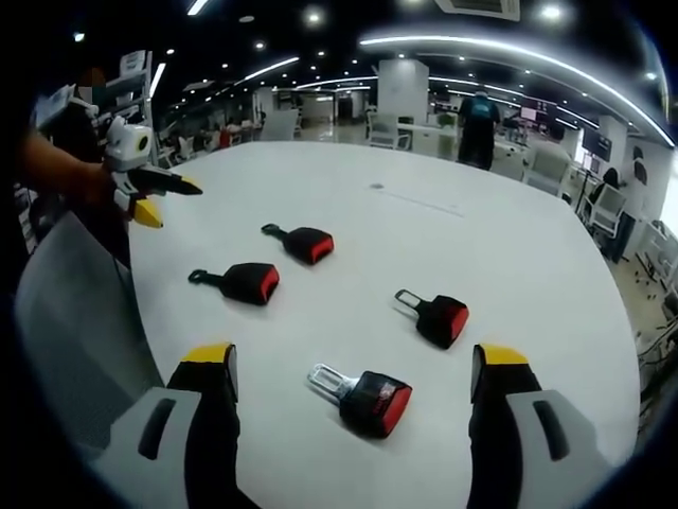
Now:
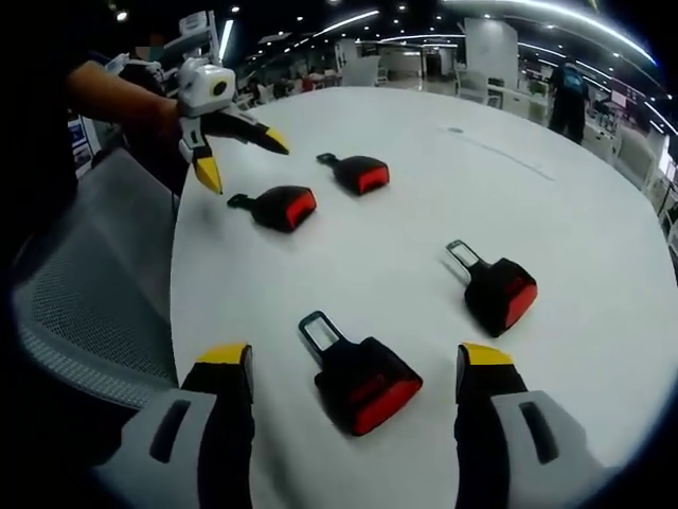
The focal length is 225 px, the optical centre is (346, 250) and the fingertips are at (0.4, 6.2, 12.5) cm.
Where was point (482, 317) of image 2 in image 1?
[433, 338]
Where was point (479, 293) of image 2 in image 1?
[427, 323]
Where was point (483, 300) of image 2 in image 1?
[431, 327]
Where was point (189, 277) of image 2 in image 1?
[169, 350]
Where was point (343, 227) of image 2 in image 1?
[307, 294]
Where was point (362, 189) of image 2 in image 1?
[314, 259]
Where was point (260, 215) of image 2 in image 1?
[231, 292]
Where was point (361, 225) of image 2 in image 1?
[322, 290]
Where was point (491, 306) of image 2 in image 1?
[438, 330]
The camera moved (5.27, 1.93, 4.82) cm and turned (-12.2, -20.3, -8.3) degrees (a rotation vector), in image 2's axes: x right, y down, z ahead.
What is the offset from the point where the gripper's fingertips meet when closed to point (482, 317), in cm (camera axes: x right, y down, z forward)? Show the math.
Match in image 1: (433, 338)
Lens distortion: too large to triangulate
Estimated depth: about 13.9 cm
Right of the camera: about 10.1 cm
Down from the camera: about 5.0 cm
Offset = (right, down, depth) - fingertips = (10.1, 5.0, 13.9) - (0.4, 6.2, 12.5) = (9.7, -1.2, 1.4) cm
Between the fingers? no
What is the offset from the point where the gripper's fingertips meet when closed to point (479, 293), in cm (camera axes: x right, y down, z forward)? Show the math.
Match in image 1: (427, 323)
Lens distortion: too large to triangulate
Estimated depth: about 14.1 cm
Right of the camera: about 9.7 cm
Down from the camera: about 3.1 cm
Offset = (right, down, depth) - fingertips = (9.7, 3.1, 14.1) - (0.4, 6.2, 12.5) = (9.3, -3.1, 1.6) cm
Between the fingers? no
